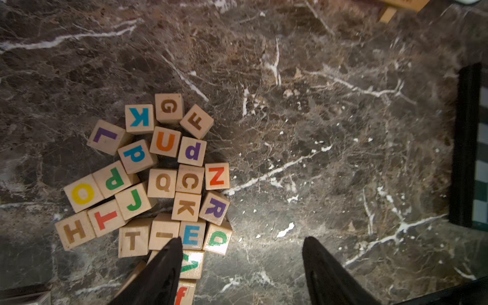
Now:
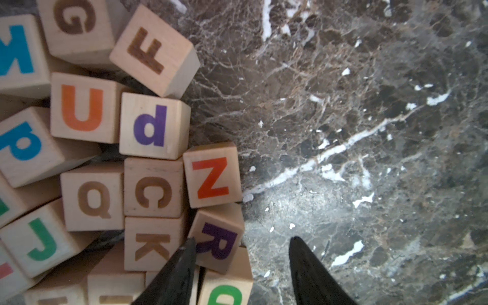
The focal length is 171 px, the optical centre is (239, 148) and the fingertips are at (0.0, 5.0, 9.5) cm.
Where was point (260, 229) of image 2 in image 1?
[237, 211]
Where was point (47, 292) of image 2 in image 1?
[131, 228]
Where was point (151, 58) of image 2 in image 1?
[196, 124]
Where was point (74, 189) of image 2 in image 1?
[154, 176]
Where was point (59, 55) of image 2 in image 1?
[159, 119]
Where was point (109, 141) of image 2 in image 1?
[174, 156]
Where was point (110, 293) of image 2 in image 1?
[162, 231]
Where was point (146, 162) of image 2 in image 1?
[188, 166]
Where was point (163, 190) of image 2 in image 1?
[194, 180]
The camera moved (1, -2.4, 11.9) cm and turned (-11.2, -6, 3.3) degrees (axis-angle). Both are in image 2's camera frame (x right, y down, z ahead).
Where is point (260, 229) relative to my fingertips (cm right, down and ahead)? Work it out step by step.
Match in image 1: (237, 211)
Lens distortion: small
Corrected for the turn = (237, 211) rotated by (11.2, 6, -3.3) degrees = (257, 175)
Shift in y = 175 - 229 = -54 px
Pixels from centre = 175 - 148 = 27 px
Depth = (focal length * move down - pixels from centre * move ahead) / shift = (171 * (-2.4) - 27 * 11.9) / (-54) = (-410.4 - 321.3) / (-54) = -731.7 / (-54) = 13.6 cm
Right of the camera: about 1.7 cm
Down from the camera: about 6.0 cm
Offset = (right, down, depth) - fingertips = (1.7, 6.0, 13.6) - (0.0, 5.0, 9.5) = (1.7, 1.0, 4.1) cm
Is that point where the fingertips would close? no
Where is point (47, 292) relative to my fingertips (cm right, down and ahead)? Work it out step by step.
Match in image 1: (131, 228)
Lens distortion: small
Corrected for the turn = (131, 228) rotated by (11.2, 6, -3.3) degrees = (164, 192)
Shift in x = 164 - 47 = 117 px
Pixels from centre = 164 - 239 = -75 px
Depth = (focal length * move right - pixels from centre * move ahead) / shift = (171 * 1 - (-75) * 11.9) / 117 = (171 - (-892.5)) / 117 = 1063.5 / 117 = 9.1 cm
Right of the camera: about -10.2 cm
Down from the camera: about 7.2 cm
Offset = (right, down, depth) - fingertips = (-10.2, 7.2, 9.1) - (0.0, 5.0, 9.5) = (-10.2, 2.2, -0.4) cm
Is that point where the fingertips would close? no
